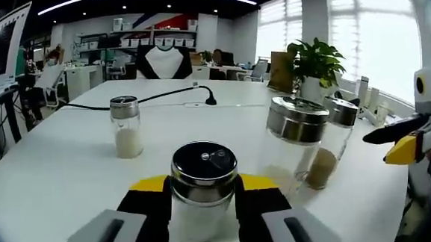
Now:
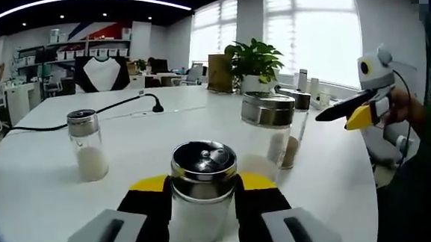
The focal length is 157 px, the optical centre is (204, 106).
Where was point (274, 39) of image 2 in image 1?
[338, 41]
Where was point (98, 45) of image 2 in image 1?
[164, 34]
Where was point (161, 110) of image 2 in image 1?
[214, 103]
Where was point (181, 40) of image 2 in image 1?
[247, 35]
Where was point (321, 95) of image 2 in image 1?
[379, 108]
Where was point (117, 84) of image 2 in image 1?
[179, 73]
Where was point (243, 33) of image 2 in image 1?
[308, 31]
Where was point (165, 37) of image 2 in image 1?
[232, 30]
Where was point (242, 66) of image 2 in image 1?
[304, 66]
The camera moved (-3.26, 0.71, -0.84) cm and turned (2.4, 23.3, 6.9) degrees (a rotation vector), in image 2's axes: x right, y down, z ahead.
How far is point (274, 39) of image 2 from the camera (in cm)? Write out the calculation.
Match in image 1: (338, 41)
Lens distortion: too large to triangulate
Depth ≈ 229.4 cm
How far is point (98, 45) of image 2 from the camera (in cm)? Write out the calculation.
Match in image 1: (164, 34)
Lens distortion: too large to triangulate
Depth ≈ 364.3 cm
